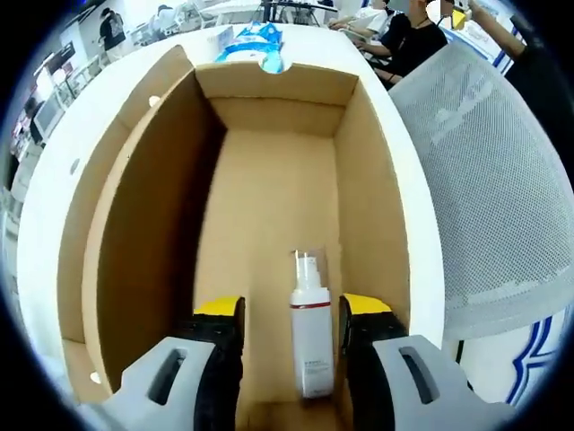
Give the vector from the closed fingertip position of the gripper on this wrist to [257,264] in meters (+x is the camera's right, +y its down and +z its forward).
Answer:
(-0.028, -0.008, 0.027)

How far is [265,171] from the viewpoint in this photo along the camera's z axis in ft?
0.598

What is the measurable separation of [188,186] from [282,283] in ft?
0.386

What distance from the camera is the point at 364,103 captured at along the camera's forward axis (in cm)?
12.4

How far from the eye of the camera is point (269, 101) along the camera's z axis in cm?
16.1

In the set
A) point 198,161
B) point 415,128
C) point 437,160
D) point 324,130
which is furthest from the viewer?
point 415,128

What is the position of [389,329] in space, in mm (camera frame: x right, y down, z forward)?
(42, 52, 65)

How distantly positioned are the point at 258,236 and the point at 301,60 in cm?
36.1

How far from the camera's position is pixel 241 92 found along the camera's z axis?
0.147 metres

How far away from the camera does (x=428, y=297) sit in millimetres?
157

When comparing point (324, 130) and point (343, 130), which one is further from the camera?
point (324, 130)

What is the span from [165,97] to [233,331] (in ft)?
0.518

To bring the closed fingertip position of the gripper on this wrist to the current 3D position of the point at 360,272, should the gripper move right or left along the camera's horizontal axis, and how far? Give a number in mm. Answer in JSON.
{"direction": "right", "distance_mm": 49}

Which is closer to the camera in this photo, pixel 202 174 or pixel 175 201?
pixel 175 201

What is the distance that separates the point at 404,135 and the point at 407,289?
0.261 m

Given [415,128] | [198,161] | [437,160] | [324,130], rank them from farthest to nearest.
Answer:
[415,128] > [437,160] > [324,130] > [198,161]

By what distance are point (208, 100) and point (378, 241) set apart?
0.631 feet

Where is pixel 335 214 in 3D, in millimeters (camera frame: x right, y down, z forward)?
(40, 1, 178)

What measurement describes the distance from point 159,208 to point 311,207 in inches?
5.13

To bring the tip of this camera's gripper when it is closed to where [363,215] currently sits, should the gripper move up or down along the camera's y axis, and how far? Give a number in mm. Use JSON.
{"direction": "up", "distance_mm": 49}

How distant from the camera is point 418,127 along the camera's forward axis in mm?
246

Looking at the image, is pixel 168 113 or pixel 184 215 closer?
pixel 168 113

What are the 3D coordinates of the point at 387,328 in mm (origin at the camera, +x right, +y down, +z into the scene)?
(42, 51, 66)

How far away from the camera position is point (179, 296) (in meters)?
0.127

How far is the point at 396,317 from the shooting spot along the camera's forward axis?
0.072 metres

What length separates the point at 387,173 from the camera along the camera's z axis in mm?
99

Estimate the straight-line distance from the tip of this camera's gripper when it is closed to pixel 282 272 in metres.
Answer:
0.028
